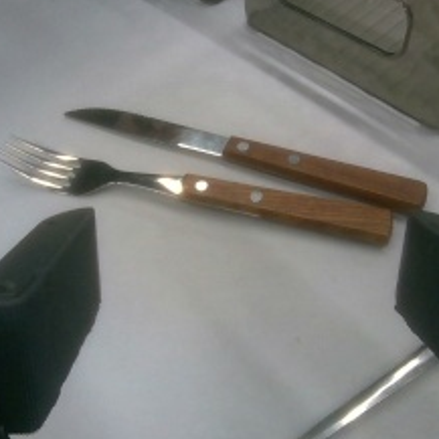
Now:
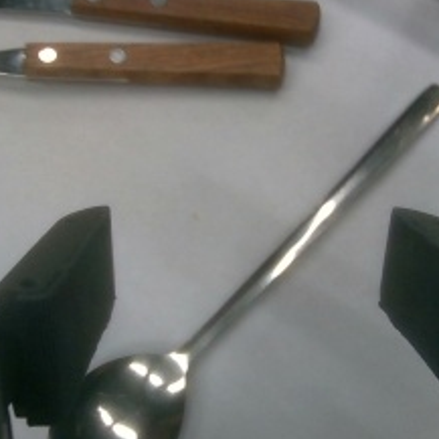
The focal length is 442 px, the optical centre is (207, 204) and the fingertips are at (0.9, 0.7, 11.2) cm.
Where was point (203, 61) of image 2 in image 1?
[324, 213]
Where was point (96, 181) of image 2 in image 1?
[217, 291]
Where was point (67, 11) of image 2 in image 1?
[219, 153]
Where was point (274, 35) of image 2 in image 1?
[386, 203]
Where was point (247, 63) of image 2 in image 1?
[361, 222]
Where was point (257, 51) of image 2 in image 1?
[371, 213]
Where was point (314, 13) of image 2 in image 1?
[423, 191]
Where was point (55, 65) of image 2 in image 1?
[205, 194]
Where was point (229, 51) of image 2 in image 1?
[347, 209]
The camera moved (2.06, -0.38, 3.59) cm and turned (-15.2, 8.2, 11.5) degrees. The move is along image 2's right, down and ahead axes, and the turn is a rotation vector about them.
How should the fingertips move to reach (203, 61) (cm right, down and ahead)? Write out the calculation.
Match in image 1: (324, 213)
Lens distortion: small
Without the rotation = (324, 213) rotated by (15.2, -8.2, -11.5) degrees = (249, 78)
Shift in x = 249 − 203 = 46 px
Pixels from centre = 249 − 207 = 42 px
Depth = (focal length × move right − pixels from centre × move ahead) / shift = (442 × 2.06 − 42 × 3.59) / 46 = (910.52 − 150.78) / 46 = 759.74 / 46 = 16.5 cm
Right of the camera = (x − centre x) × depth / focal length = (203 − 207) × 16.5 / 442 = -0.1 cm
Down from the camera = (y − centre y) × depth / focal length = (61 − 204) × 16.5 / 442 = -5.3 cm
Offset = (right, down, depth) − fingertips = (-0.1, -5.3, 16.5) − (0.9, 0.7, 11.2) = (-1.0, -6.0, 5.3) cm
Between the fingers? no
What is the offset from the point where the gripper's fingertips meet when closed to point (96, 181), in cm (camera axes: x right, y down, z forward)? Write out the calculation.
Match in image 1: (217, 291)
Lens distortion: small
Without the rotation = (217, 291) rotated by (15.2, -8.2, -11.5) degrees = (159, 176)
Shift in x = 159 − 96 = 63 px
Pixels from centre = 159 − 207 = -48 px
Depth = (focal length × move right − pixels from centre × move ahead) / shift = (442 × 2.06 − (-48) × 3.59) / 63 = (910.52 − (-172.32)) / 63 = 1082.84 / 63 = 17.2 cm
Right of the camera = (x − centre x) × depth / focal length = (96 − 207) × 17.2 / 442 = -4.3 cm
Down from the camera = (y − centre y) × depth / focal length = (181 − 204) × 17.2 / 442 = -0.9 cm
Offset = (right, down, depth) − fingertips = (-4.3, -0.9, 17.2) − (0.9, 0.7, 11.2) = (-5.2, -1.6, 6.0) cm
Between the fingers? no
